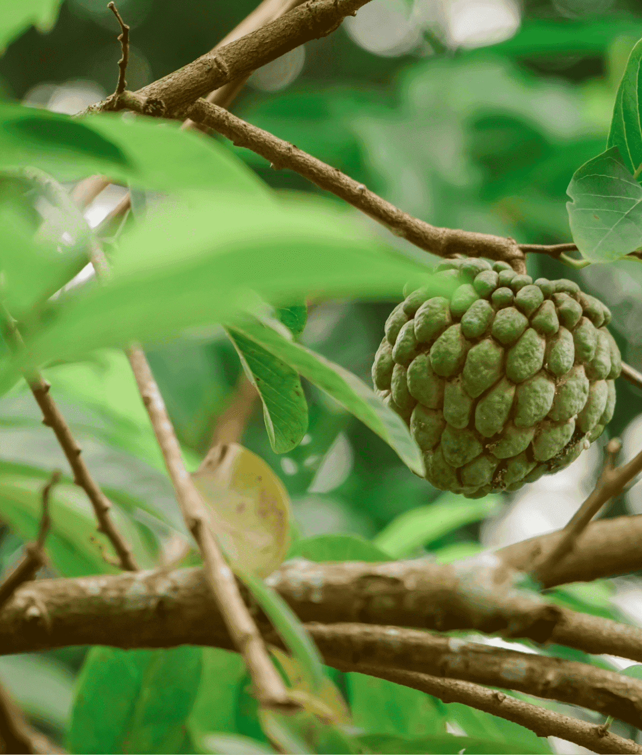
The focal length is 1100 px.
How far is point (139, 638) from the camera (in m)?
0.394
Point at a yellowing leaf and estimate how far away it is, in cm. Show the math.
Position in the image: (246, 508)
Opposite edges: (220, 446), (270, 571)
Size in the image = sqrt((270 - 220)**2 + (571 - 446)**2) = 135 px
True size ~ 4.8 cm
Distance from the camera = focal length * true size / size in the image = 1100 * 4.8 / 135 = 39.1 cm
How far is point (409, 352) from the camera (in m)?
0.408
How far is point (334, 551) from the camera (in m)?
0.476
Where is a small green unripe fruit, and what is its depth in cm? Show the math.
Position in the image: (499, 376)
Opposite edges: (374, 380), (619, 371)
Size in the image = sqrt((619 - 374)**2 + (380 - 371)**2) = 245 px
True size ~ 9.0 cm
Distance from the camera = focal length * true size / size in the image = 1100 * 9.0 / 245 = 40.4 cm
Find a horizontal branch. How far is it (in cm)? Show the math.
Position in the image: (355, 190)
Opposite edges: (189, 109), (524, 269)
Size in the image = sqrt((524 - 189)**2 + (269 - 109)**2) = 371 px
True size ~ 13.1 cm
Distance from the camera = focal length * true size / size in the image = 1100 * 13.1 / 371 = 38.8 cm
